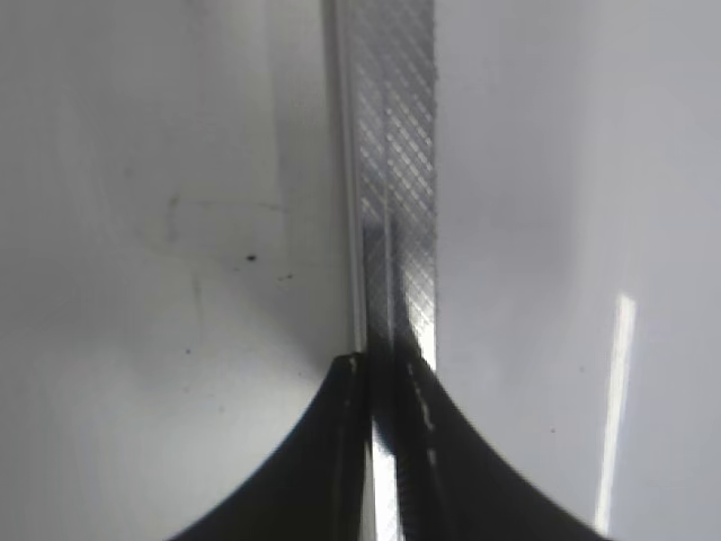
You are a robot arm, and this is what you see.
What is the true 3D distance from the spot at pixel (142,151) to the spot at pixel (188,196)? 0.5 inches
Camera-to-spot at pixel (596,325) range? 5.3 inches
How far from the camera would you say the spot at pixel (142,151) is? 4.2 inches
Quick one: depth of the spot at pixel (250,428)? 5.0 inches
